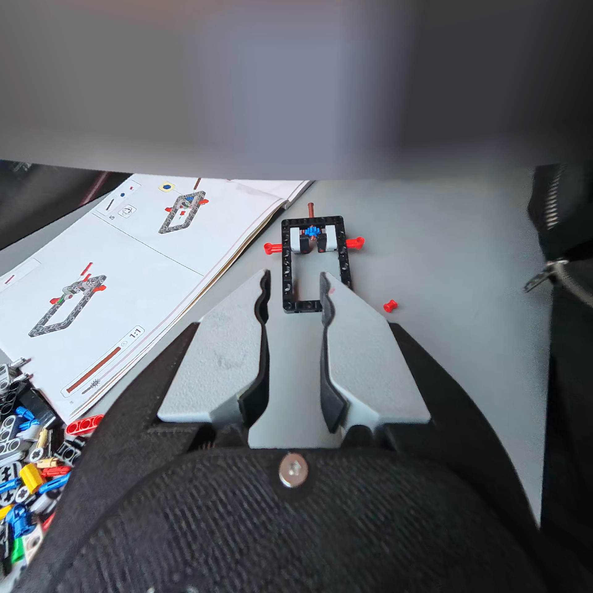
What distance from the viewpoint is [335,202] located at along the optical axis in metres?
0.28

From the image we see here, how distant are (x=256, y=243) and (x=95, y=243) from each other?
172 millimetres

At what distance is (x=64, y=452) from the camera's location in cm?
14.9

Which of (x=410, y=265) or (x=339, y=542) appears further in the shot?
(x=410, y=265)

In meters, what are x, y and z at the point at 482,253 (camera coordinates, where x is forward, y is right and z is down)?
(0.224, 0.167, -0.038)

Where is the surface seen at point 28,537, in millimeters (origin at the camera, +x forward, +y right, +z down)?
(127, -137, 123)

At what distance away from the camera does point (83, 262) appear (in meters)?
0.25

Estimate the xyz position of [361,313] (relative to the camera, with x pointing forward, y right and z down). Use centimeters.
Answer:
(9.9, 2.6, 0.7)

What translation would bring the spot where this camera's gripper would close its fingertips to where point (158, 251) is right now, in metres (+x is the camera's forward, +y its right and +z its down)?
(0.099, -0.139, -0.030)

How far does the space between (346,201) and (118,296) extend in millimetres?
248

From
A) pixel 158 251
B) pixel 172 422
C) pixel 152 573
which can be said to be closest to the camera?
pixel 152 573

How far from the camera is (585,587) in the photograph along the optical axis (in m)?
0.11

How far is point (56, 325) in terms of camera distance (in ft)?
0.69

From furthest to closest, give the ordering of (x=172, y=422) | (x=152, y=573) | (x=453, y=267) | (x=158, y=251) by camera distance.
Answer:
1. (x=158, y=251)
2. (x=453, y=267)
3. (x=172, y=422)
4. (x=152, y=573)

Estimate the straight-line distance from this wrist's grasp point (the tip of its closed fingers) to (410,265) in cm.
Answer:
12.4

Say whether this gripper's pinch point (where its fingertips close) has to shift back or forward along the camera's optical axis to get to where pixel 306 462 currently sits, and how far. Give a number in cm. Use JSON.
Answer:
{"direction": "back", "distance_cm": 10.1}

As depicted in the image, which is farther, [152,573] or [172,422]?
[172,422]

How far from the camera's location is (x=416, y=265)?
8.72 inches

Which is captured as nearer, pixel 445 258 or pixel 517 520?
pixel 517 520

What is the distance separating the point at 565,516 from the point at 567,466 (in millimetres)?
25

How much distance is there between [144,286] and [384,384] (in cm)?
22.9

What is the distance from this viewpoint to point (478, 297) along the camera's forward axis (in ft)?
0.65

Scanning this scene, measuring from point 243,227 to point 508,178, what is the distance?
303mm

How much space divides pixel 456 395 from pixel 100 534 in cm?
8.2

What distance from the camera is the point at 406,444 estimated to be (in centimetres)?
5.8

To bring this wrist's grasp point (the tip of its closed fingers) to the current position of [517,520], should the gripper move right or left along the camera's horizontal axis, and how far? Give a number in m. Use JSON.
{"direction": "right", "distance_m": 0.042}

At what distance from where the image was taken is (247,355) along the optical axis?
80 millimetres
